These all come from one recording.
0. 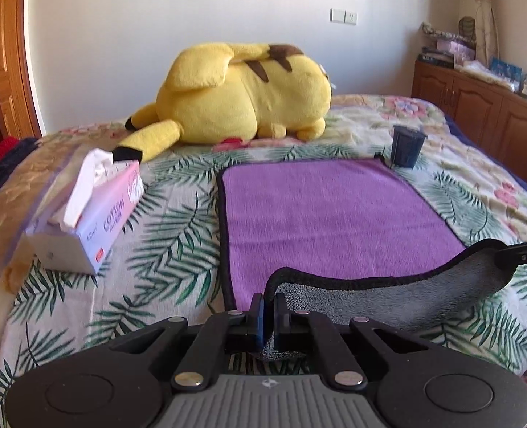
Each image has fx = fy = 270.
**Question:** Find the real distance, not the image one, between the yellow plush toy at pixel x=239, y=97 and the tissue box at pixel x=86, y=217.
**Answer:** 39 centimeters

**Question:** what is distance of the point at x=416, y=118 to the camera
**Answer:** 78 centimeters

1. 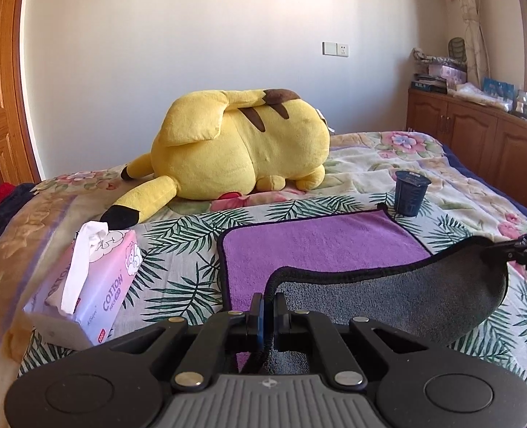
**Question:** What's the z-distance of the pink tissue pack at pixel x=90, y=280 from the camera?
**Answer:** 22 centimeters

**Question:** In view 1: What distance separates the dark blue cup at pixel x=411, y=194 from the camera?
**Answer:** 40 centimeters

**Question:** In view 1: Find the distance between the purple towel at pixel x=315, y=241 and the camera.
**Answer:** 36 centimeters

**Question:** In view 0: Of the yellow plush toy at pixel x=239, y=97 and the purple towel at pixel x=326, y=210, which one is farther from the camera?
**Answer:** the yellow plush toy

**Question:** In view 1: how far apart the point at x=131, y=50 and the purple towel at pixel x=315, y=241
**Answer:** 146 centimeters

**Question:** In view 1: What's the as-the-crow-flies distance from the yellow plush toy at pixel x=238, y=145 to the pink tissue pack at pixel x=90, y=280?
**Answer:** 37 centimeters

